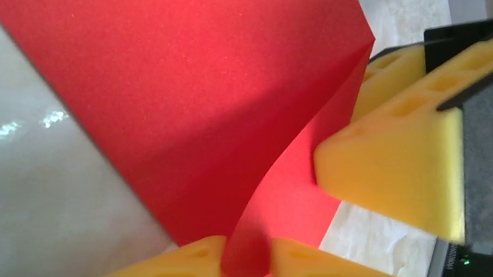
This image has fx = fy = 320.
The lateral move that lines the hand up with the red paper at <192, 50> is 2 cm to the left.
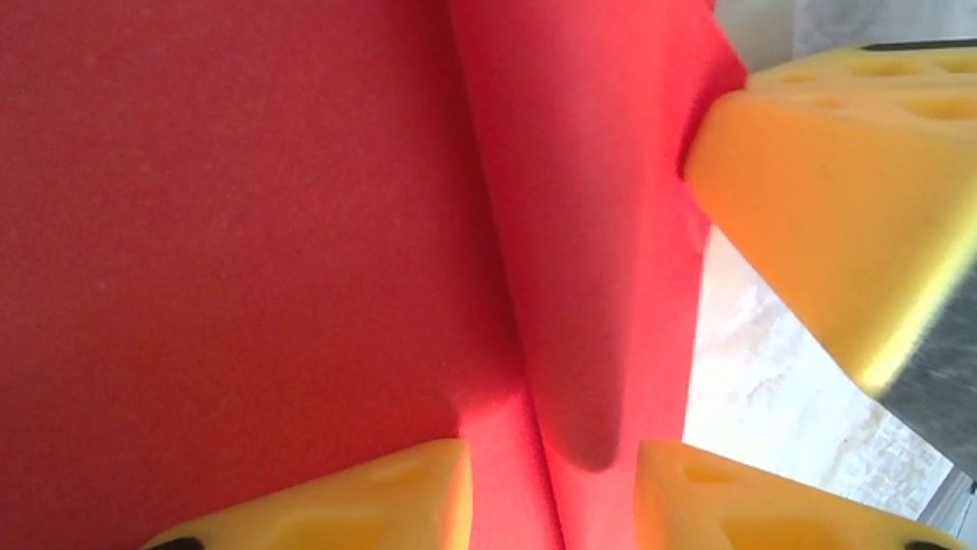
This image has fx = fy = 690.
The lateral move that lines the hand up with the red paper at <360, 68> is 2 cm to the left.
